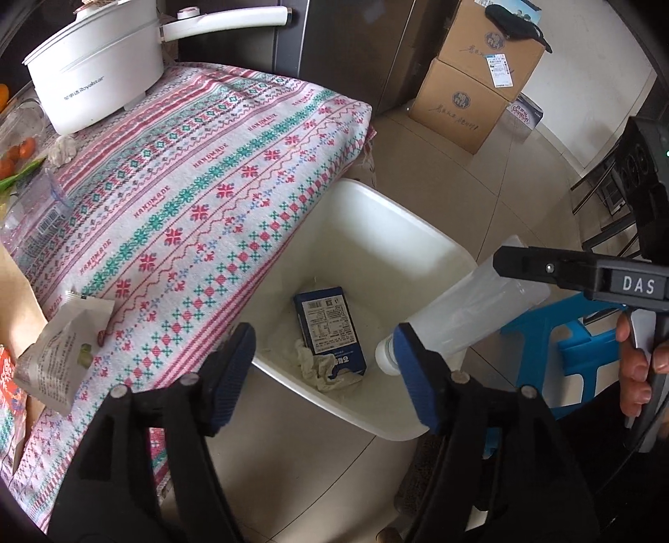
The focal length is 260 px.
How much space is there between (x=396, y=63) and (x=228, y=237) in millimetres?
784

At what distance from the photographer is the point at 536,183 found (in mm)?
952

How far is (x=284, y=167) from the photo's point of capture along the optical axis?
20.8 centimetres

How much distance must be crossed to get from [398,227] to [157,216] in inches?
10.03

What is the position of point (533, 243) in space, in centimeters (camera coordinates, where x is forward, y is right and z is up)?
(71.1, 77.0, 7.4)

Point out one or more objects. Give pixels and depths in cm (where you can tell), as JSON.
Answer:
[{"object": "patterned cloth", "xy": [200, 176], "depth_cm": 19.8}, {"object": "clear container", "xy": [33, 213]}, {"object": "white pot", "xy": [95, 71]}, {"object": "bottle", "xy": [460, 318], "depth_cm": 15.9}, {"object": "blue carton", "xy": [328, 324], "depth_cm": 43.8}, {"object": "crumpled paper wad", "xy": [321, 368], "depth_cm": 40.6}]

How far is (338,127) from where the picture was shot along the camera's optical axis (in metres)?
0.23

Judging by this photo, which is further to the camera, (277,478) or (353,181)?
(277,478)

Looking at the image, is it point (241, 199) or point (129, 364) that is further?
point (241, 199)

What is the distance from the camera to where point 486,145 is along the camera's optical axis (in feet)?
3.19

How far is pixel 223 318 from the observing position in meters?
0.15

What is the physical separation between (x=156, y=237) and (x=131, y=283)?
4.1 centimetres

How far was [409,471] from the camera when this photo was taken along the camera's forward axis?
0.36 m

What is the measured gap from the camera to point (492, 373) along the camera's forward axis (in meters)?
0.48

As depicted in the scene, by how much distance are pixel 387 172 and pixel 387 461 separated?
2.373 ft

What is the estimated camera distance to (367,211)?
11.97 inches

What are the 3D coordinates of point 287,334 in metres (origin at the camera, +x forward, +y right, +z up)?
(0.440, -0.063, -0.126)
